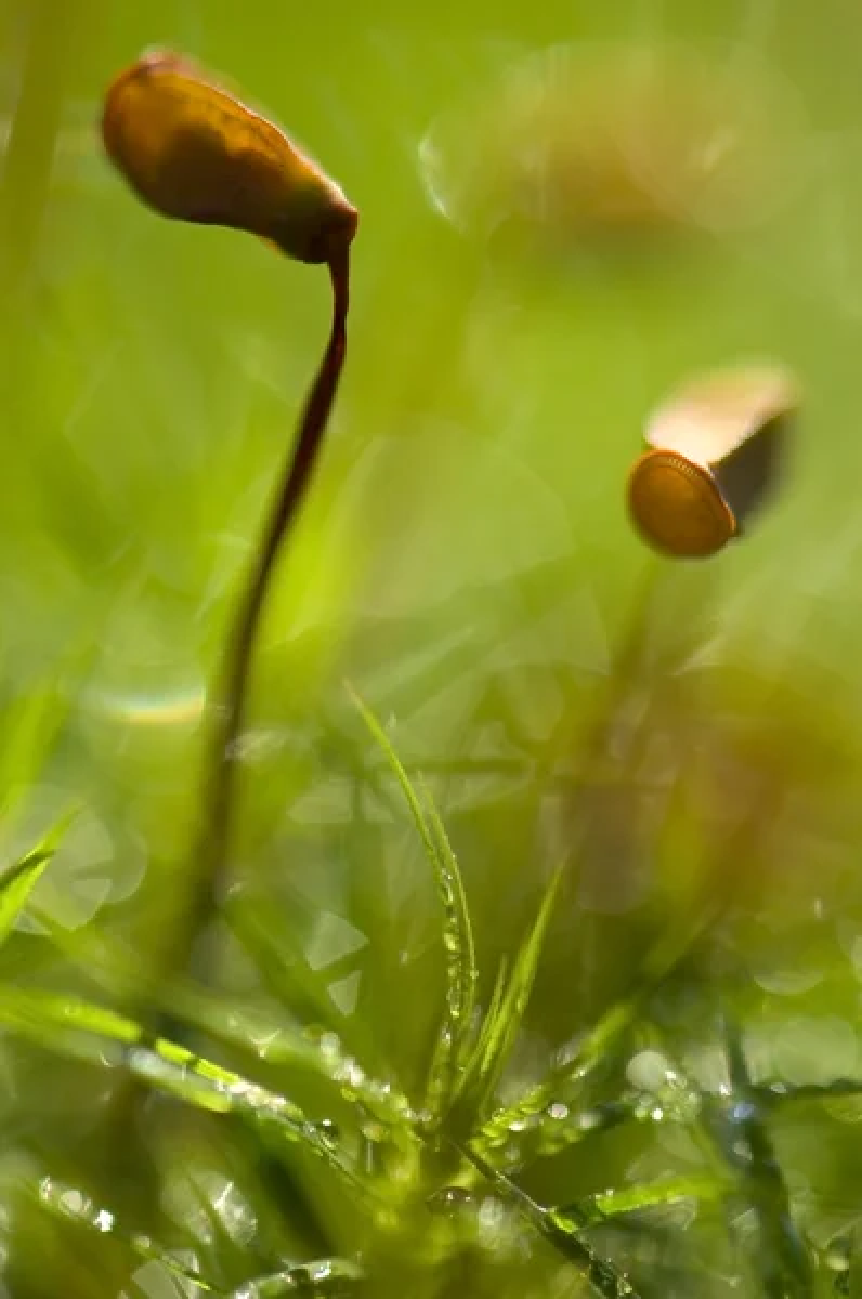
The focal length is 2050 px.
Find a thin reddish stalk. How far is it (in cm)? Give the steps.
Position in the image: (252, 613)
Edge pixels: (193, 932), (343, 256)
Size in the image = √((343 − 193)² + (932 − 256)²) = 692 px
Real size ≈ 1.2 cm
Distance from the camera = focal length × real size / size in the image = 2050 × 1.2 / 692 = 3.6 cm
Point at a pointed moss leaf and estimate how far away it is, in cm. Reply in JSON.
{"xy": [451, 927], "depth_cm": 3.3}
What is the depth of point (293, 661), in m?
0.045
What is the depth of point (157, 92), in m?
0.032
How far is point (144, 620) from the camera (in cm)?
4.6
